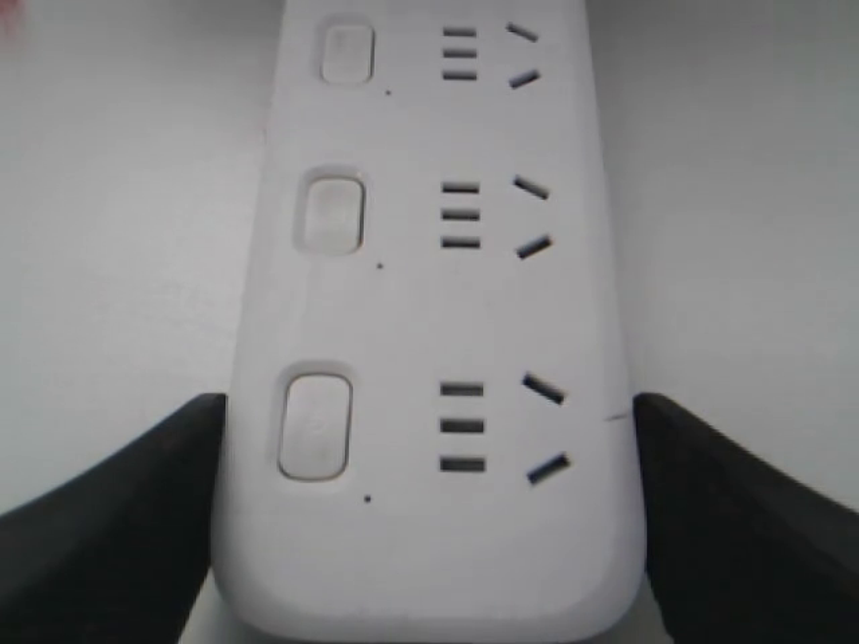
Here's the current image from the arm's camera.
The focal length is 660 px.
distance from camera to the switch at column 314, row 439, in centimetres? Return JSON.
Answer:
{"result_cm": 11.0}
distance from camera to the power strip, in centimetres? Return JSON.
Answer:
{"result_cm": 10.7}
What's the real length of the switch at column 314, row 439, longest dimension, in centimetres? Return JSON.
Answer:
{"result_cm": 1.7}
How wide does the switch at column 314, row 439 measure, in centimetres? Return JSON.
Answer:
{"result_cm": 1.1}
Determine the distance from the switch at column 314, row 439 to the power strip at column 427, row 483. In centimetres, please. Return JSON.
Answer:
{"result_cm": 2.0}
